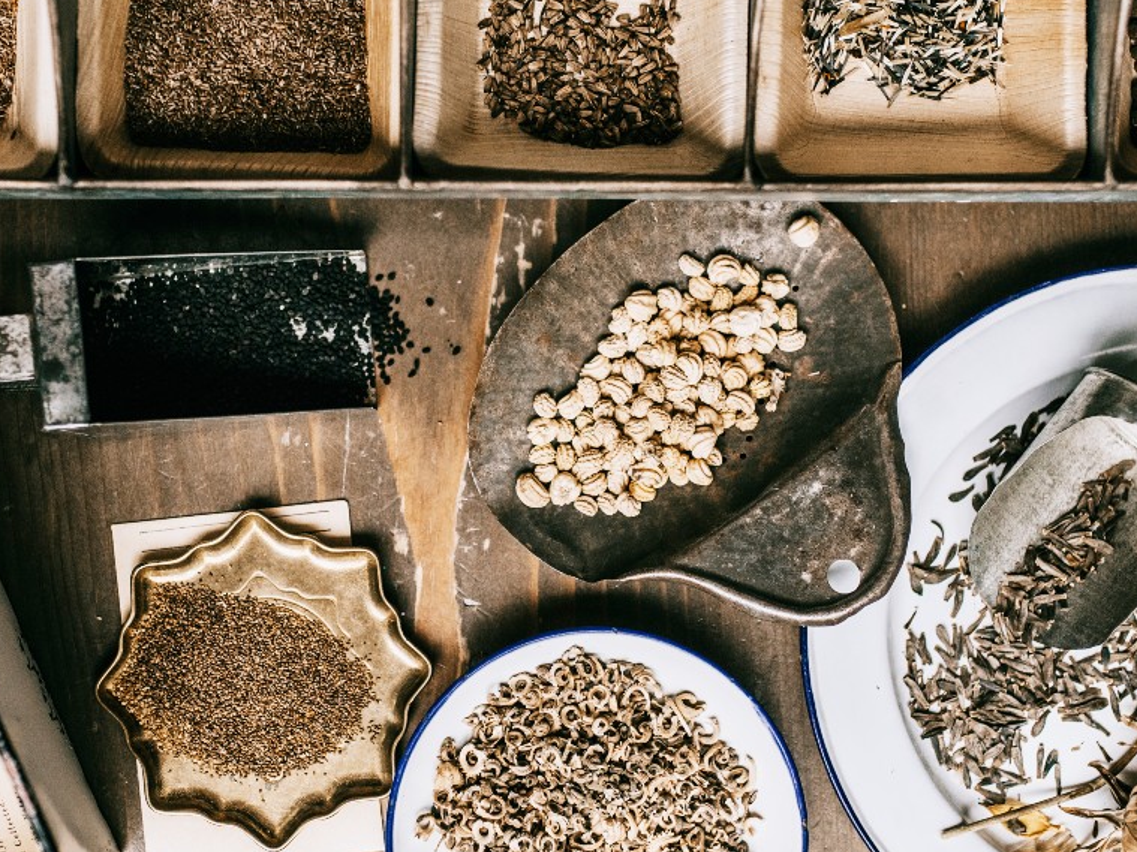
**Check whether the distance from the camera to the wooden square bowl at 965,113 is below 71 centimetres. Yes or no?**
Yes

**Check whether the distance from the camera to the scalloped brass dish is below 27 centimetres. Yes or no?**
No

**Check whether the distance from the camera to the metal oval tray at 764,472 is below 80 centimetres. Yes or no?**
Yes

